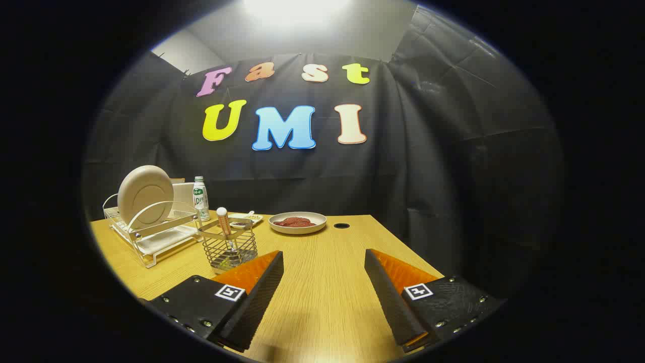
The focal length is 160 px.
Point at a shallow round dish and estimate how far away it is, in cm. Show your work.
Location: (316, 217)
Endpoints: (269, 223), (325, 223)
Size in the image = 325 - 269 = 56 px
Real size ≈ 19.4 cm
Depth = focal length × real size / size in the image = 160 × 19.4 / 56 = 55.4 cm
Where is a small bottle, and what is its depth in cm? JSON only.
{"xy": [200, 197], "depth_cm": 49.1}
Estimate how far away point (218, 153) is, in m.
0.782
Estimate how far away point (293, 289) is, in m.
0.202
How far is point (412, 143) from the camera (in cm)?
77.2
